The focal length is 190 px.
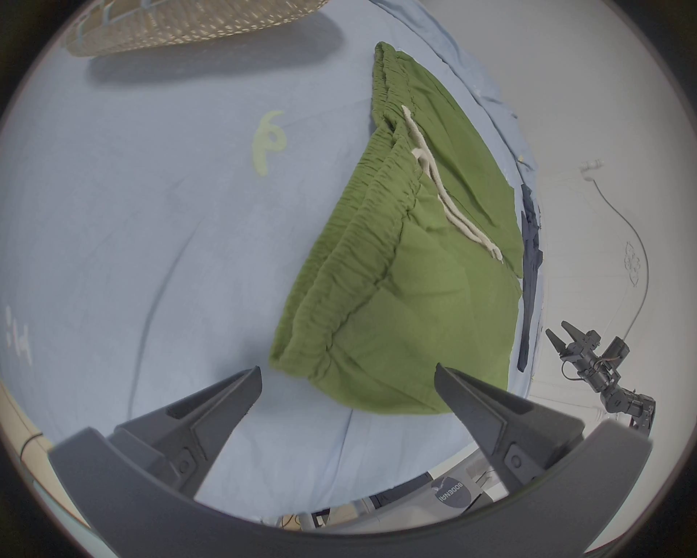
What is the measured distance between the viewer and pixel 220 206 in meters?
0.084

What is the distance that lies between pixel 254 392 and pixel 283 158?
133 mm

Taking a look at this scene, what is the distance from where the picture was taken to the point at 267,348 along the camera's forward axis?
0.094 m

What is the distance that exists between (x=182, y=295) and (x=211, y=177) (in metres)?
0.064

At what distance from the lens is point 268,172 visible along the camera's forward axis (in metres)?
0.097

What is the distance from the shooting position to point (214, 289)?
0.269 ft

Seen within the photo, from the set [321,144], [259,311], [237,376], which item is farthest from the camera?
[321,144]

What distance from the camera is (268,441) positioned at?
8.8 cm

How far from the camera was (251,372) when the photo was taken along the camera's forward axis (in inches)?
3.01

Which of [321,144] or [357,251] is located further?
[321,144]

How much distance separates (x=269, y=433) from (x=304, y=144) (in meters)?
0.187

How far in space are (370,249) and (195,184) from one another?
0.100 m

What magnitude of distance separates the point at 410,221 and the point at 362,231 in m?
0.035

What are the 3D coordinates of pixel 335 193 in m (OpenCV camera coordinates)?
(-0.009, -0.057, 0.120)

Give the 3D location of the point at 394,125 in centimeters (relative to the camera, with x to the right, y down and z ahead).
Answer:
(3.8, -12.6, 12.6)

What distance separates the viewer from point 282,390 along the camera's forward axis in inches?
3.81

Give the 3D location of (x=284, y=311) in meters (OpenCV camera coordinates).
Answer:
(-0.035, 0.018, 0.099)

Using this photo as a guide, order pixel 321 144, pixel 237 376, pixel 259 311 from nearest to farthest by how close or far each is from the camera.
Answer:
1. pixel 237 376
2. pixel 259 311
3. pixel 321 144

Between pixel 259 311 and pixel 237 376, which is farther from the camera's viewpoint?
pixel 259 311

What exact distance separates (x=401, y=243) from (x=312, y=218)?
2.19 inches

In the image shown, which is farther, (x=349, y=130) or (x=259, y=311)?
(x=349, y=130)

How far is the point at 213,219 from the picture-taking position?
8.2 cm

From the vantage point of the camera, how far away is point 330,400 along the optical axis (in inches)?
4.48
